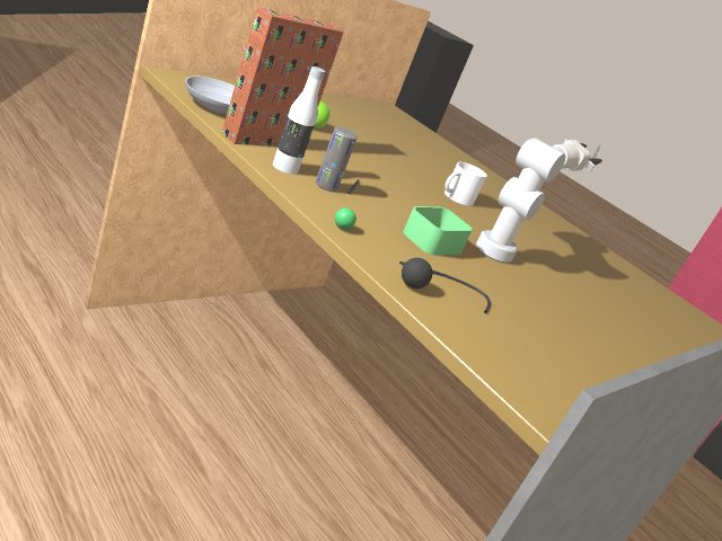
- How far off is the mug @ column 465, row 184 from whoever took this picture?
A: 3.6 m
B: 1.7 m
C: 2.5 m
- B
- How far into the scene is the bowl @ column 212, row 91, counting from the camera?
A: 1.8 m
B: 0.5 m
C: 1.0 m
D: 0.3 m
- A
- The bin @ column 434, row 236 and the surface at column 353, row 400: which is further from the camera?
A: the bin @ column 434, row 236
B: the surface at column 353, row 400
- B
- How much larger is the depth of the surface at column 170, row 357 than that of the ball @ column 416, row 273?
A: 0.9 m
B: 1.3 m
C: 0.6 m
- A
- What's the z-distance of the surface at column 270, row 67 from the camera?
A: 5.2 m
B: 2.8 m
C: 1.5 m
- C
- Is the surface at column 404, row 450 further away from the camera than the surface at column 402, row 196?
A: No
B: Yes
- B
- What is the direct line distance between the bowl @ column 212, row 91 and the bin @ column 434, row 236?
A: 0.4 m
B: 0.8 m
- B
